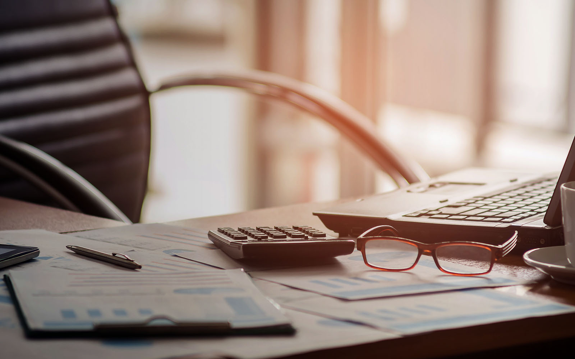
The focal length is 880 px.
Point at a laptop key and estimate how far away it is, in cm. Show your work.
Position in the image: (454, 209)
Endpoints: (439, 210), (473, 207)
Apparent size = √((473 - 439)² + (210 - 207)²) = 34 px
Real size ≈ 3.6 cm
Depth = focal length × real size / apparent size = 880 × 3.6 / 34 = 93.2 cm
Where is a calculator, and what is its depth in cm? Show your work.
Position in the image: (279, 242)
Endpoints: (210, 239), (355, 246)
Apparent size = √((355 - 210)² + (246 - 239)²) = 145 px
Real size ≈ 13.6 cm
Depth = focal length × real size / apparent size = 880 × 13.6 / 145 = 82.5 cm
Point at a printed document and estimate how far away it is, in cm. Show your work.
Position in the image: (140, 299)
Endpoints: (16, 297), (276, 306)
Apparent size = √((276 - 16)² + (306 - 297)²) = 260 px
Real size ≈ 20.2 cm
Depth = focal length × real size / apparent size = 880 × 20.2 / 260 = 68.4 cm
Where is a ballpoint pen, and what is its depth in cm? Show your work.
Position in the image: (106, 257)
Endpoints: (66, 246), (141, 266)
Apparent size = √((141 - 66)² + (266 - 246)²) = 78 px
Real size ≈ 7.2 cm
Depth = focal length × real size / apparent size = 880 × 7.2 / 78 = 81.2 cm
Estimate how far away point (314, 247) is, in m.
0.817
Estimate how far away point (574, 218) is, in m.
0.746
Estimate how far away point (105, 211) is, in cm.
113.7
